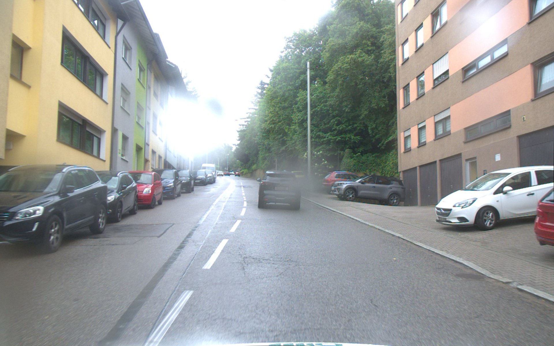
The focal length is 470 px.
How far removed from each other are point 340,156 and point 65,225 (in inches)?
1294

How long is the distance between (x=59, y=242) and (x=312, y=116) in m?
32.3

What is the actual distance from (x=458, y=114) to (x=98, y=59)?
1698cm

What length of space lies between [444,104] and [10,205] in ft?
67.1

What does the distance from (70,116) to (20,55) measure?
3594mm

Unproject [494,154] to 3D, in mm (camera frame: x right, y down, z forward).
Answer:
(8681, -603, 18991)

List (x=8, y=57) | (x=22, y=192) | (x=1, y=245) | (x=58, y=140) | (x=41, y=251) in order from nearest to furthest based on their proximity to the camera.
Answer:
(x=1, y=245) < (x=41, y=251) < (x=22, y=192) < (x=8, y=57) < (x=58, y=140)

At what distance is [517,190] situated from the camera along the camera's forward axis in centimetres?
1245

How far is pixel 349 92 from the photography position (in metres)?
37.0

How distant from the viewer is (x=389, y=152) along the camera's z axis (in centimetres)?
4074

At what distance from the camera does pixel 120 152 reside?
26.0 meters

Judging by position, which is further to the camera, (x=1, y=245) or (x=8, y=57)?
(x=8, y=57)

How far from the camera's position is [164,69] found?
37.7m

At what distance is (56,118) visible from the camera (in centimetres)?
1686

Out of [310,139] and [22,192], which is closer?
[22,192]

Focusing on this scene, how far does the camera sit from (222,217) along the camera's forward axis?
50.7 feet

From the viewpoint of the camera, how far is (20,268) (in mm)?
7946

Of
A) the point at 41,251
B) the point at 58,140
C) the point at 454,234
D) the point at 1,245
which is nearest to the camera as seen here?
the point at 1,245

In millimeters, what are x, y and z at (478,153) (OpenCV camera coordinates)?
(8543, -703, 20193)

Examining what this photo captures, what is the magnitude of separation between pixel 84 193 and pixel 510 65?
51.6ft

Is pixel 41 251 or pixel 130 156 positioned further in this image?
pixel 130 156

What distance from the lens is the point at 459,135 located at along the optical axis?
2196cm

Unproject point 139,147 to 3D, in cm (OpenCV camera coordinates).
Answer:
(-970, -148, 3184)
